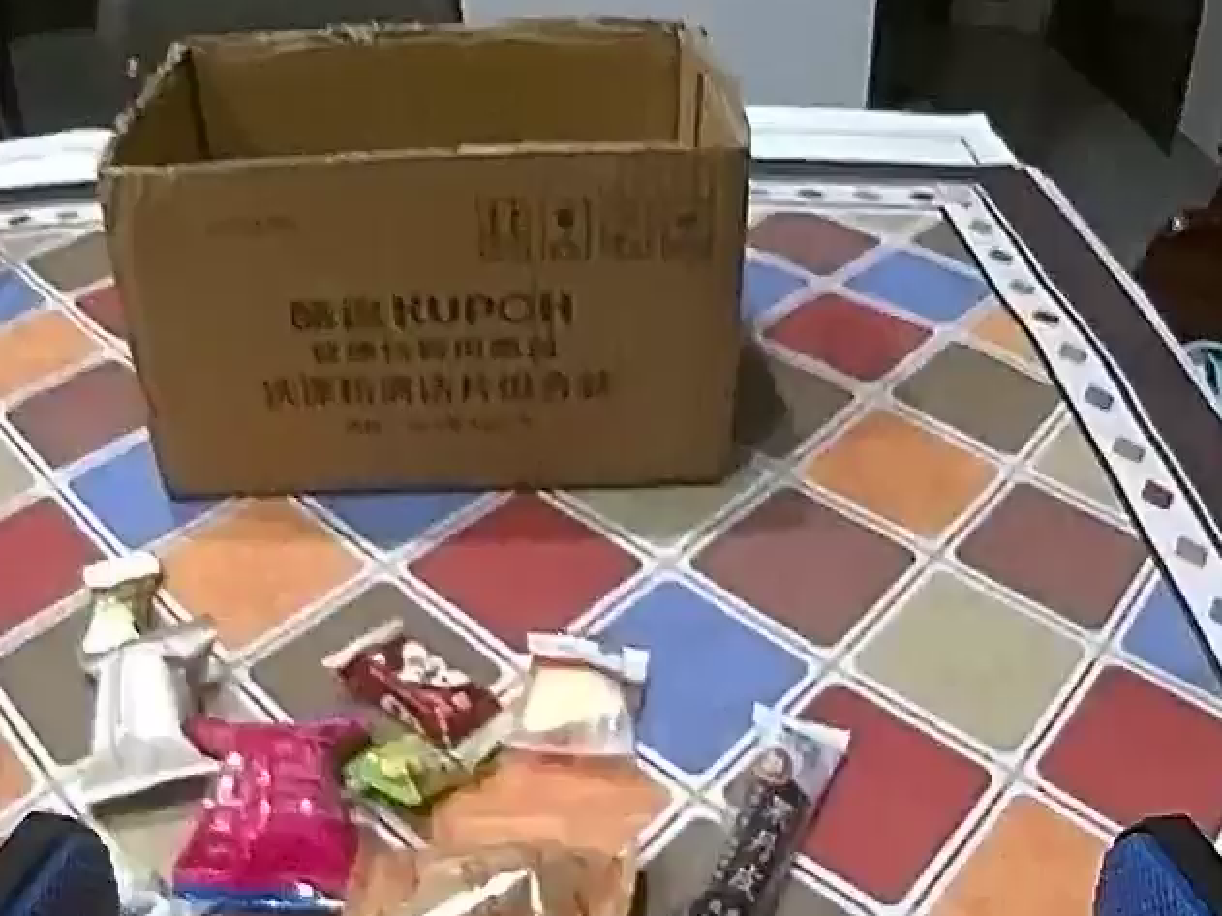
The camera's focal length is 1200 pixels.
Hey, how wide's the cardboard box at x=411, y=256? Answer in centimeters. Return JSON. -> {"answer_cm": 22.7}
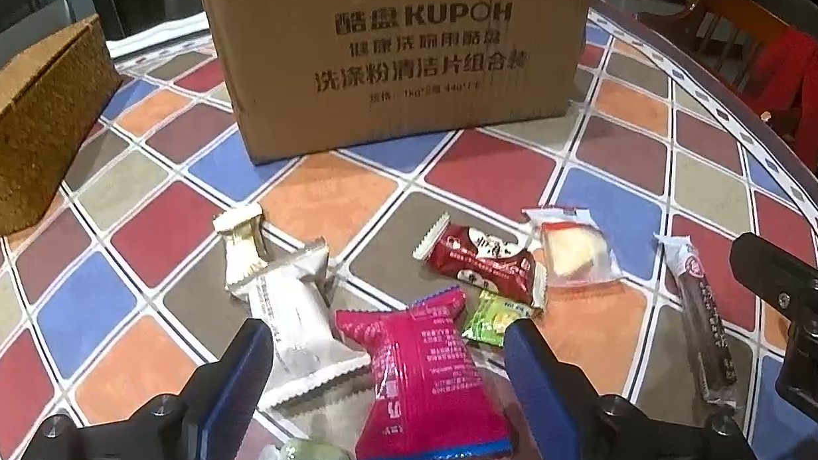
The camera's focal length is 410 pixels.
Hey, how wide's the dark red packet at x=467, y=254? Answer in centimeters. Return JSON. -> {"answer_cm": 2.5}
